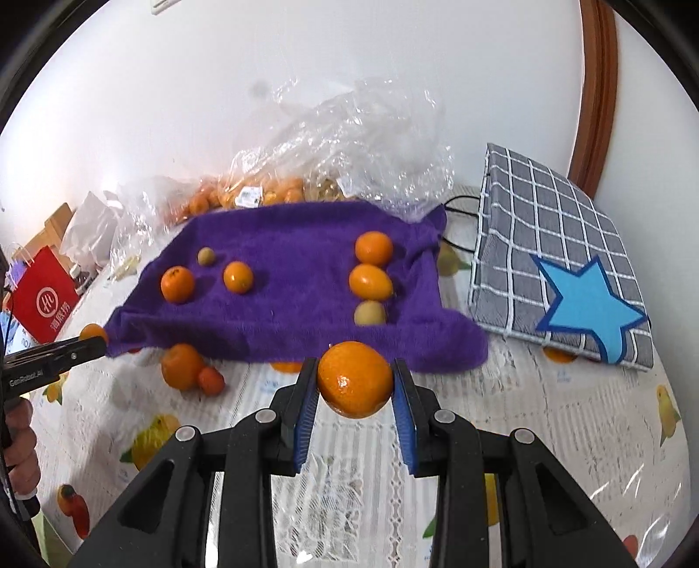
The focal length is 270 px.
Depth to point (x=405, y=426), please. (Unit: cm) 8.0
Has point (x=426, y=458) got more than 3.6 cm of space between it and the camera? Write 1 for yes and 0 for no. 1
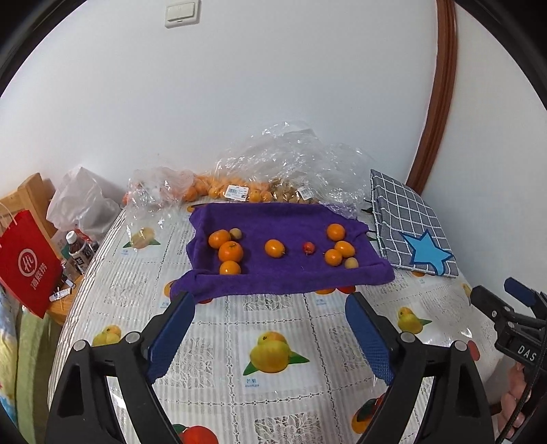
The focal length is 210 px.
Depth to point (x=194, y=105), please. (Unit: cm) 45.3
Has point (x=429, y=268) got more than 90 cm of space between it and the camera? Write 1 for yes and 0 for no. 0
